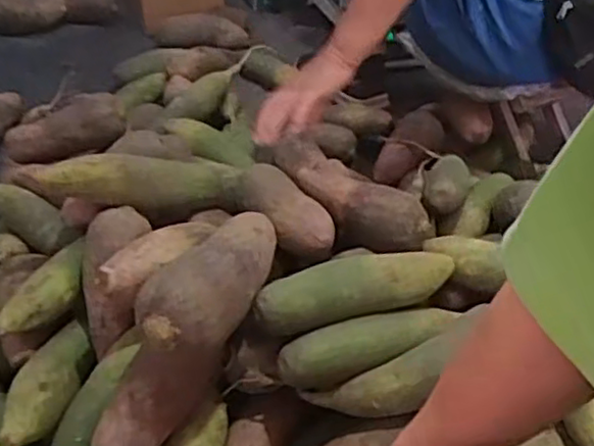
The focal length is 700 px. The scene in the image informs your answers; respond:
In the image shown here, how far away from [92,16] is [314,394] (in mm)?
1269

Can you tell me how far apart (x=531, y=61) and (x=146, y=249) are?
61.7 cm

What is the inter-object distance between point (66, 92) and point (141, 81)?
33.3 centimetres

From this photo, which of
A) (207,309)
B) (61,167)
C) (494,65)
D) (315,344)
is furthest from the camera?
(494,65)

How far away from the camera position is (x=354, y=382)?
662 millimetres

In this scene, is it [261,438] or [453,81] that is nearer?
[261,438]

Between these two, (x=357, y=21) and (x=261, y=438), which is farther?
(x=357, y=21)

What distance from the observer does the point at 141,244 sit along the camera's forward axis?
0.689 m

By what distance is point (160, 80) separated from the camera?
1340mm

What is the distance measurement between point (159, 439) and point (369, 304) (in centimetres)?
23.5

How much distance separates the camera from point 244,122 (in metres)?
1.217

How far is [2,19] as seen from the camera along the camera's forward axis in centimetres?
158.5

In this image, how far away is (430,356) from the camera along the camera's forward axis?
0.636 meters

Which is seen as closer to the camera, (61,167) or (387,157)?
(61,167)

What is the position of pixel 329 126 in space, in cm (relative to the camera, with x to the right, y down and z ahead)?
(5.3, -16.0, 116.0)

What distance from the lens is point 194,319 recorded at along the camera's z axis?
0.580 m

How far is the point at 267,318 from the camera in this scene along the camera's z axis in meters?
0.663

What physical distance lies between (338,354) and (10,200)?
1.584 ft

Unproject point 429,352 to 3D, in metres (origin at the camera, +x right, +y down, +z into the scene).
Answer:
(0.123, 0.120, 0.642)

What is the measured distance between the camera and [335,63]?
0.839 m

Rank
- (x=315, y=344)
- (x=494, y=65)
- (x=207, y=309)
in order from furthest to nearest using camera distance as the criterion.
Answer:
(x=494, y=65) > (x=315, y=344) > (x=207, y=309)

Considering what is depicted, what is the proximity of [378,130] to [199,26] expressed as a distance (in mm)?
559

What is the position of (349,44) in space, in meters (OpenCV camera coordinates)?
(0.062, -0.211, 0.830)
